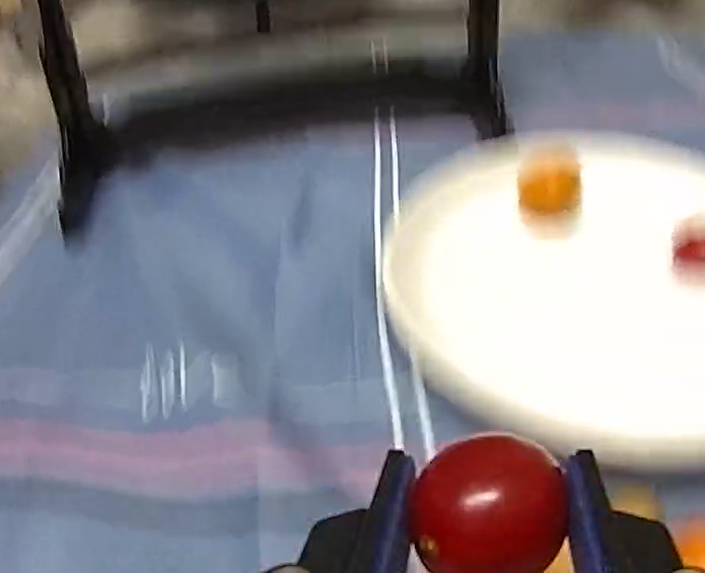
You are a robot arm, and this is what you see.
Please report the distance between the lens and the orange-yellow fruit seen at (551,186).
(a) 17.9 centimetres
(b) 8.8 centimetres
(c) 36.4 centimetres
(c)
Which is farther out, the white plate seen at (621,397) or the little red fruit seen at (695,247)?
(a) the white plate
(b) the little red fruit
(b)
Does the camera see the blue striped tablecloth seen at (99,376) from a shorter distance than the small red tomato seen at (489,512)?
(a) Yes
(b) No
(b)
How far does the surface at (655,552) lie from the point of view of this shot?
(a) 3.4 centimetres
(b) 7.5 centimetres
(b)
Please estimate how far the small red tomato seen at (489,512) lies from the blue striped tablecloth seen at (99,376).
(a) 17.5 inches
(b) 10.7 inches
(b)
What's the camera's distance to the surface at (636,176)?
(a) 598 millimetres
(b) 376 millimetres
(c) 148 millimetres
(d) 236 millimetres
(b)
